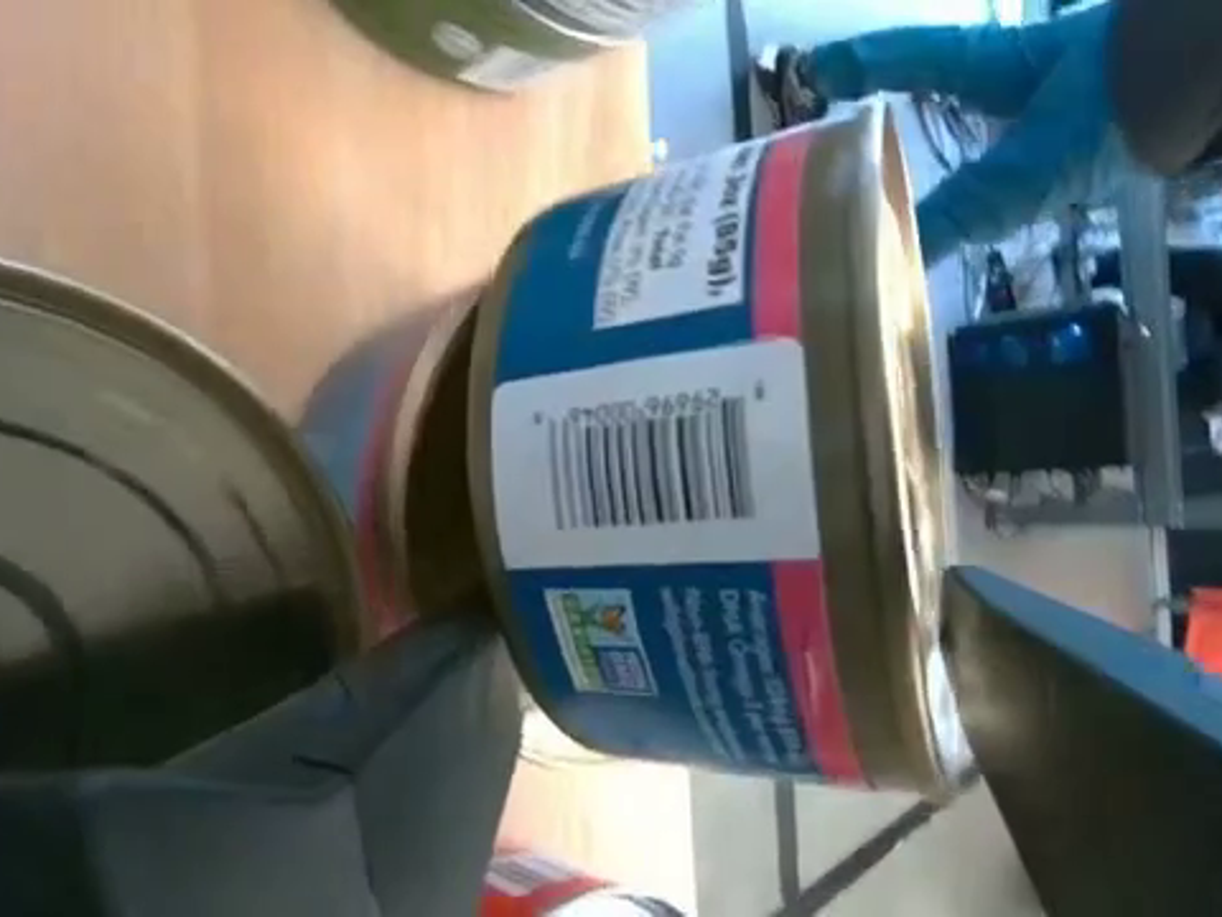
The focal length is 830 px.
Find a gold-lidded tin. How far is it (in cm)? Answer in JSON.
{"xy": [701, 429], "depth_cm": 8.0}
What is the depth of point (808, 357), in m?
0.08
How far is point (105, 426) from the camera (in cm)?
8.2
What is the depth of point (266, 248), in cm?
13.9
